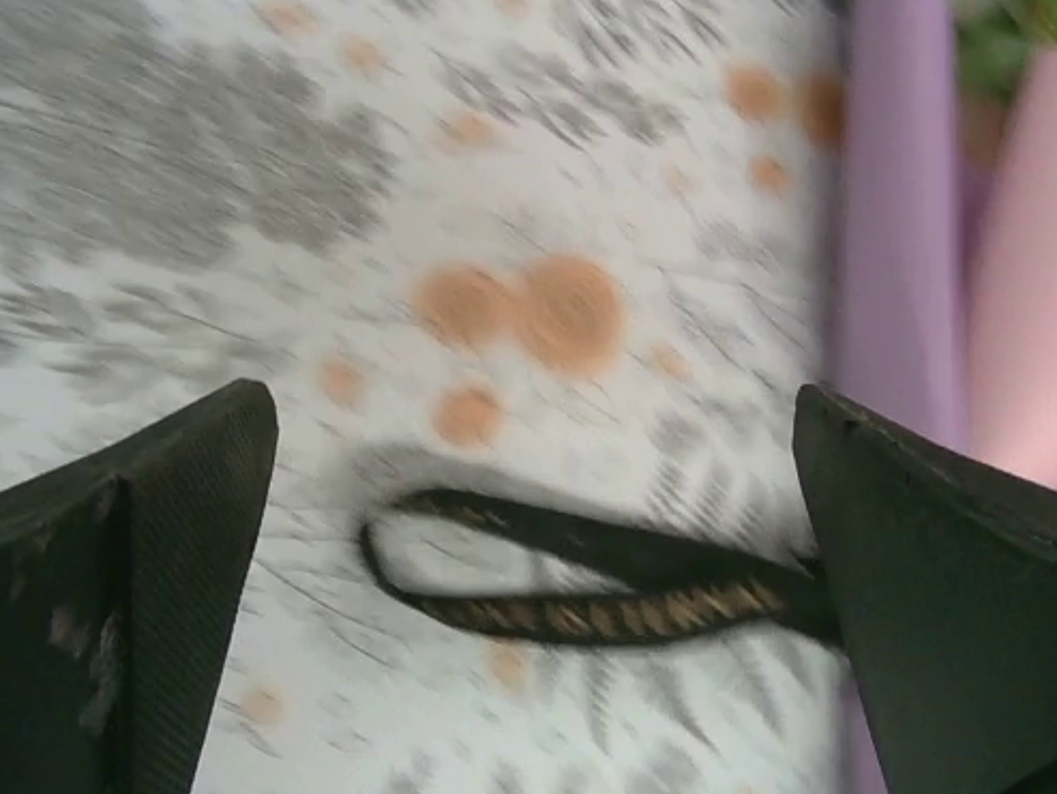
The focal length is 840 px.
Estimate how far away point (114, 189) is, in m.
0.262
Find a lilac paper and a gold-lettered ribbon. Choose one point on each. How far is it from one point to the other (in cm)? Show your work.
Lilac paper: pixel (897, 340), depth: about 31.5 cm
Gold-lettered ribbon: pixel (691, 586), depth: about 29.3 cm
Difference across the image: about 11.8 cm
Depth difference = 31.5 - 29.3 = 2.2 cm
Distance = sqrt(difference across the image^2 + depth difference^2) = sqrt(11.8^2 + 2.2^2) = 12.0 cm
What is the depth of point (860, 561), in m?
0.116
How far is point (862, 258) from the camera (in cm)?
33.2
